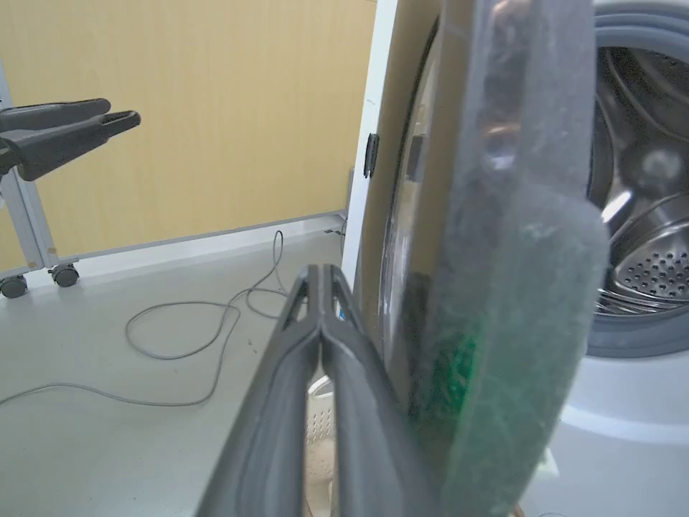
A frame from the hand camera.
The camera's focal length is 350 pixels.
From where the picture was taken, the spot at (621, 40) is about 30.6 cm away.
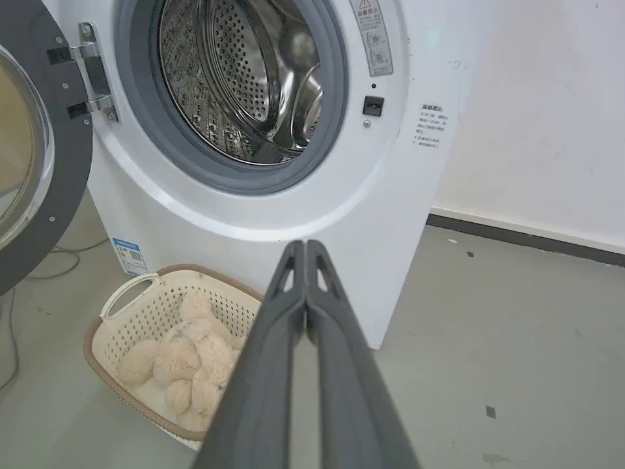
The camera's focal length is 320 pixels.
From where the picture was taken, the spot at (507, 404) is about 60.2 cm away.
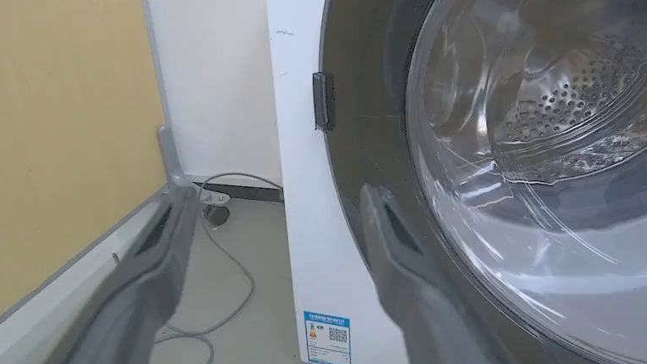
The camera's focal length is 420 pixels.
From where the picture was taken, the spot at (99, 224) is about 95.1 cm away.
